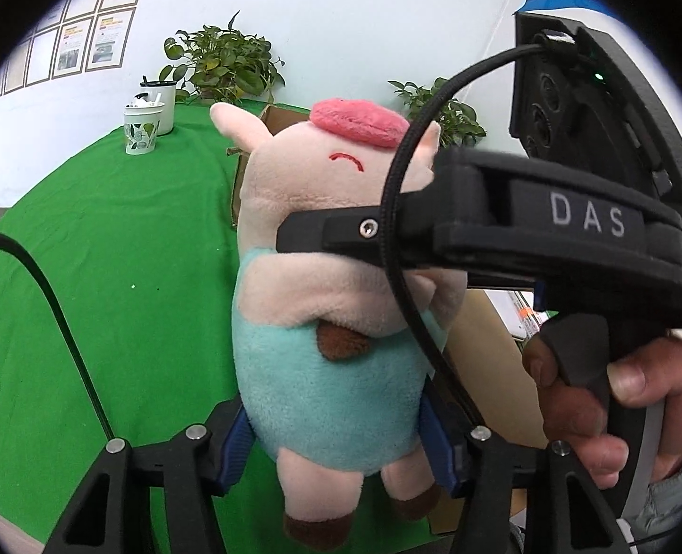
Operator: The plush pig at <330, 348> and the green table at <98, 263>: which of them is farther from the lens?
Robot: The green table, by depth.
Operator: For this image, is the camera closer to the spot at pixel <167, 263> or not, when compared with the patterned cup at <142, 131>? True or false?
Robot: true
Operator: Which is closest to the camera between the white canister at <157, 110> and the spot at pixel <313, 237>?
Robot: The spot at pixel <313, 237>.
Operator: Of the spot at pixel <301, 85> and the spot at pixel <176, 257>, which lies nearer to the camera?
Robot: I'd say the spot at pixel <176, 257>.
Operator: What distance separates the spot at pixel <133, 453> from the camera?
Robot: The spot at pixel <133, 453> sits about 6 cm away.
